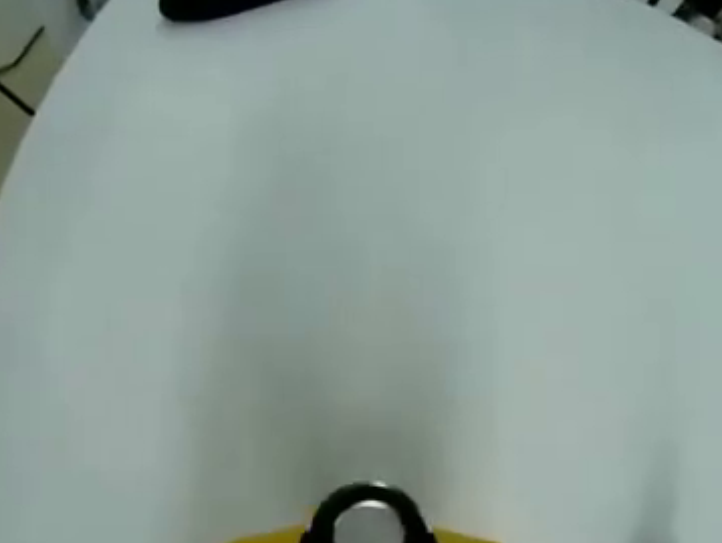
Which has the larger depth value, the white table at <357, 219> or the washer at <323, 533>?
the white table
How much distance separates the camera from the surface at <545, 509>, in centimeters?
11.8 cm
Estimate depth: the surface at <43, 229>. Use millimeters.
154 mm
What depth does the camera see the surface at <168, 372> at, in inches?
5.2 in
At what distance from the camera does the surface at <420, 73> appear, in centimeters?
18.1 cm
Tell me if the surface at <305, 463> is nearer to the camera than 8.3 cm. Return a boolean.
false
